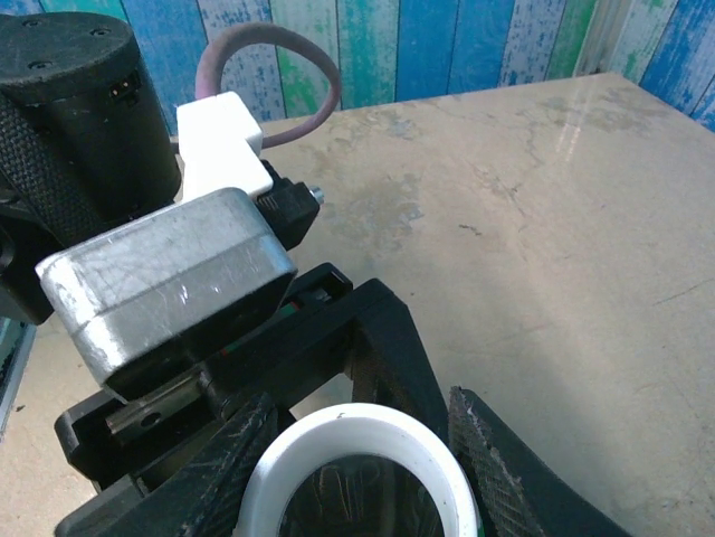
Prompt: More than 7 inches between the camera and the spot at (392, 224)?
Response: yes

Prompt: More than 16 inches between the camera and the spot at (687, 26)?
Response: yes

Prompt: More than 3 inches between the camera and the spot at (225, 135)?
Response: yes

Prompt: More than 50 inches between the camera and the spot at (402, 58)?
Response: no

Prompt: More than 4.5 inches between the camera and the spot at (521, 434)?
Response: yes

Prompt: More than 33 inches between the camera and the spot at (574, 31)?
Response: no

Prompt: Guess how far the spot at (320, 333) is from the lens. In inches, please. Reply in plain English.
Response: Maybe 5.6 inches.

